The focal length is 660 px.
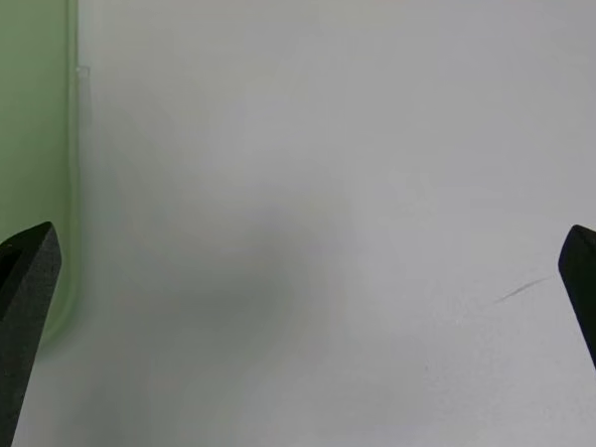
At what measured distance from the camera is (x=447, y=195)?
30.6 centimetres

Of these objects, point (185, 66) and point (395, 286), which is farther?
point (185, 66)

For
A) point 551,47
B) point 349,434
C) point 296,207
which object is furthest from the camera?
point 551,47

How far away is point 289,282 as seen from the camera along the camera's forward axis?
29.6cm

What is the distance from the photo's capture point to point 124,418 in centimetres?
28.1

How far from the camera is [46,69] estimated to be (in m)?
0.315

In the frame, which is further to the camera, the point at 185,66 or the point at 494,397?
the point at 185,66

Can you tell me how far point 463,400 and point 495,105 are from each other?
137 mm

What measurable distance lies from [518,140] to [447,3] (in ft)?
0.247

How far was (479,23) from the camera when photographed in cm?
32.6

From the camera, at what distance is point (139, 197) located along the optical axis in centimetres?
30.3

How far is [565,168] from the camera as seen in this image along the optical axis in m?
0.310

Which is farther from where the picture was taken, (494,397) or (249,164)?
(249,164)

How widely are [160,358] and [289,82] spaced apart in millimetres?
143

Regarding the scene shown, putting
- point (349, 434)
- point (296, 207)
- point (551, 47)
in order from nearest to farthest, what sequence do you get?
point (349, 434)
point (296, 207)
point (551, 47)

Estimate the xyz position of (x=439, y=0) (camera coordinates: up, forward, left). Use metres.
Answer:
(0.106, 0.328, -0.067)

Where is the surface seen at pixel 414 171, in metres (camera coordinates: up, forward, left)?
(0.023, 0.309, -0.053)

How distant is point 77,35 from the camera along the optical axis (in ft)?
1.050

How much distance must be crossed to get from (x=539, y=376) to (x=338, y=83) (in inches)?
6.35

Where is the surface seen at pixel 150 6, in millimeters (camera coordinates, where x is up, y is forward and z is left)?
(106, 325, 73)

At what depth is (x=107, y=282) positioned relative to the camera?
11.57 inches

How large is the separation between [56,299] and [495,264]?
0.200m

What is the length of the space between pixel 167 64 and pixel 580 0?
7.86 inches
